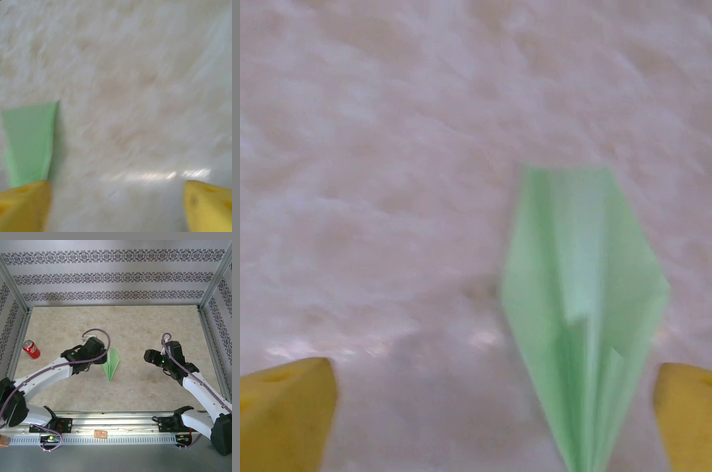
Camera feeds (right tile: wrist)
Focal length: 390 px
With respect to the gripper, is the paper plane at pixel (582, 315) located on the left or on the right?
Right.
How much reach is still needed along the approach axis to get level with the paper plane at pixel (582, 315) in metres?
0.134m.
